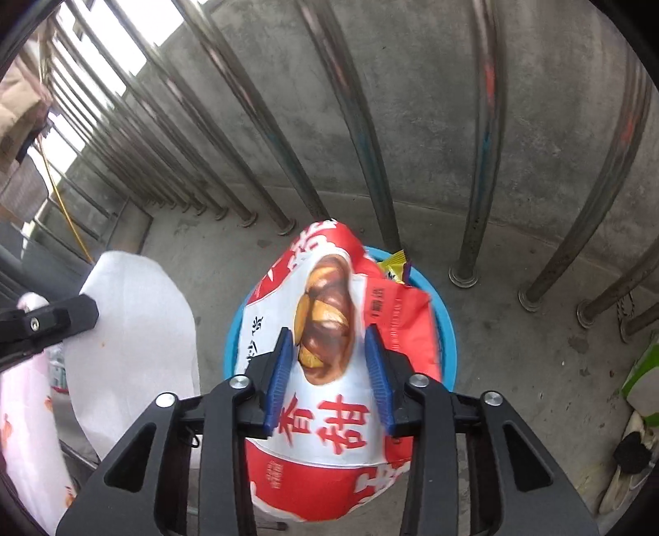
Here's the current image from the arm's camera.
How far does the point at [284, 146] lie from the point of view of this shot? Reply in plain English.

Estimated at 0.356 m.

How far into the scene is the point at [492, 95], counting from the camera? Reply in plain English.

Approximately 0.145 m.

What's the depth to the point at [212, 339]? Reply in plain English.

0.554 m, roughly.

